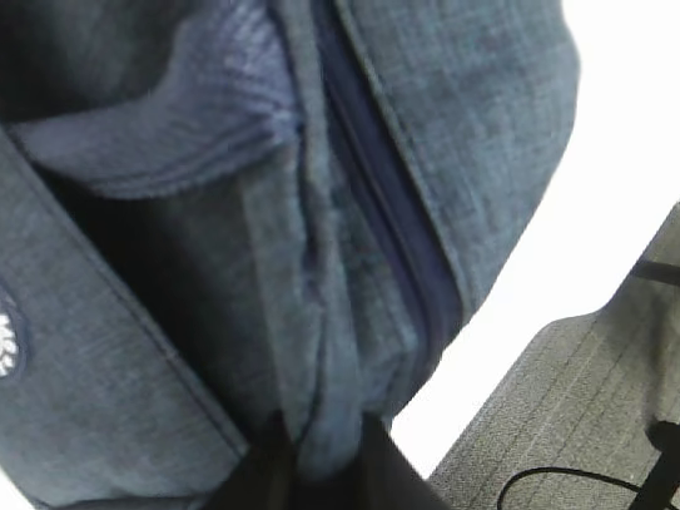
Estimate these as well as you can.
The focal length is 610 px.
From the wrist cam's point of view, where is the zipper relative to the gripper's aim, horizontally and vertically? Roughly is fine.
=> Right by 1 cm, up by 5 cm.
